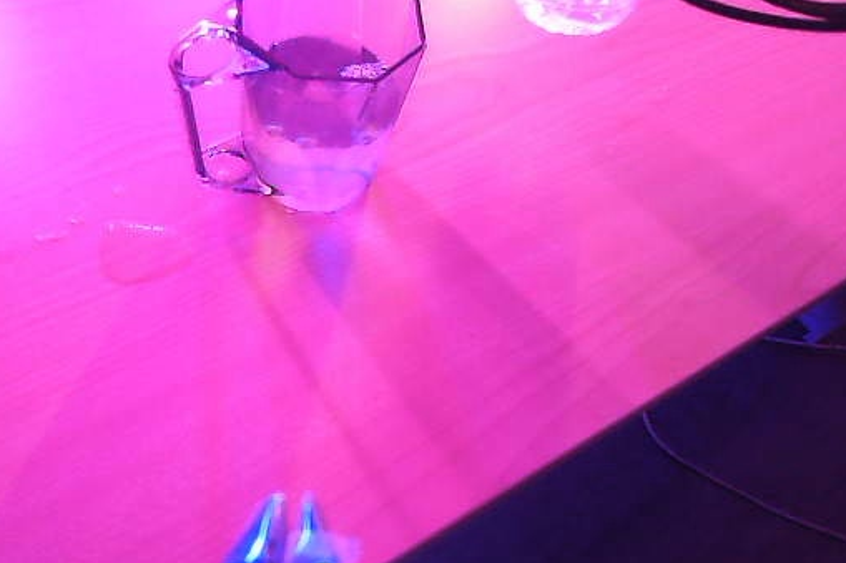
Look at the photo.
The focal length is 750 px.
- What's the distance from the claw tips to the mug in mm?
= 219
